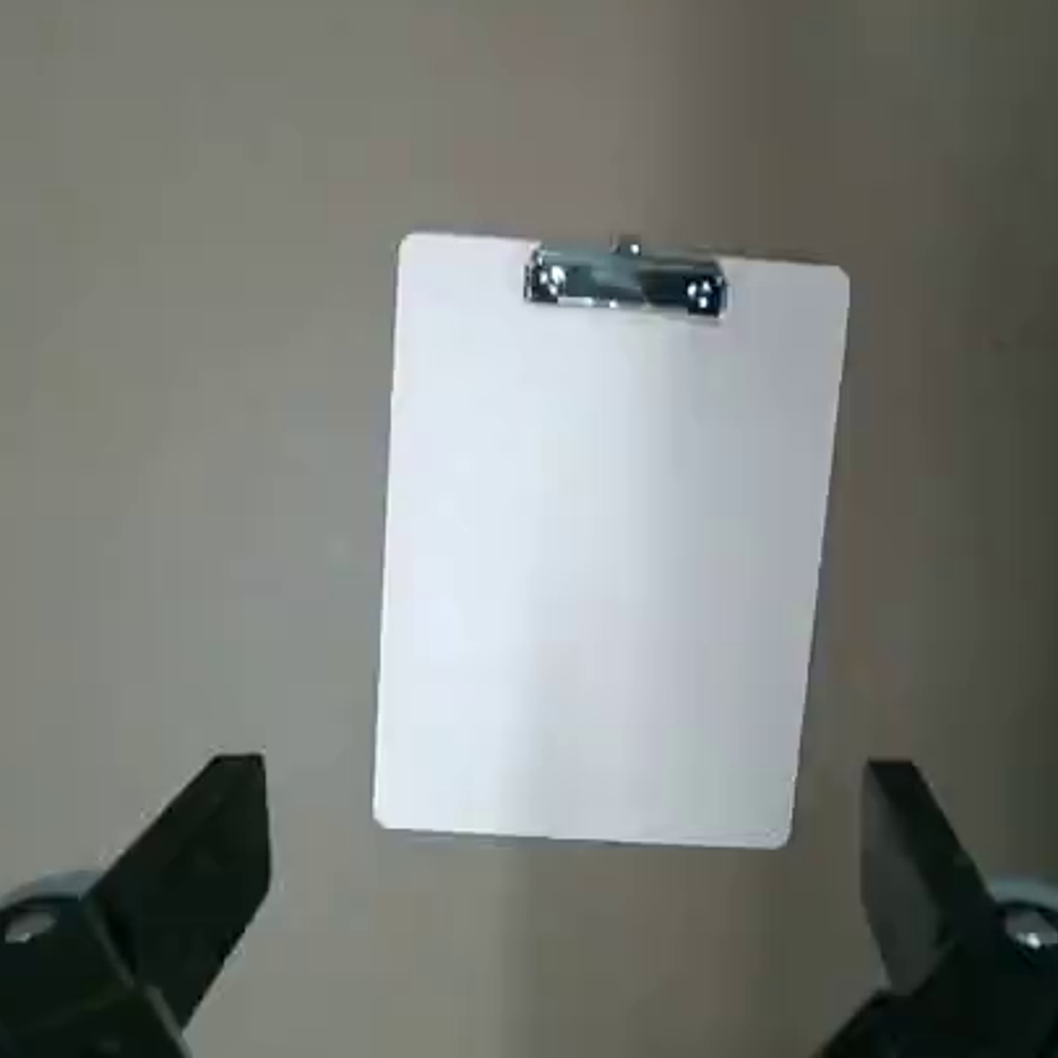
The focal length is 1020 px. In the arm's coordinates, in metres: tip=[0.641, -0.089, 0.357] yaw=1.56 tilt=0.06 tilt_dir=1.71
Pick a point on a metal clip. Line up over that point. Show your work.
Metal clip: pixel (629, 277)
Spot straight below the gripper: (578, 465)
Gap right in the picture ~ 0.026 m
Gap up in the picture ~ 0.093 m
Picture right, in the arm's axes = (cos(yaw), sin(yaw)) = (cos(1.56), sin(1.56)) = (0.011, 1.000)
Picture up, in the arm's axes = (-sin(yaw), cos(yaw)) = (-1.000, 0.011)
Move = gap right * picture right + gap up * picture up = 0.026 * (0.011, 1.000) + 0.093 * (-1.000, 0.011) = (-0.093, 0.027) m
New position = tip + move = (0.641, -0.089) + (-0.093, 0.027) = (0.548, -0.062) m
Length of the move = sqrt((-0.093)**2 + 0.027**2) = 0.097 m
Lined up before moving (within 0.02 m)? 0.097 >= 0.02, so no
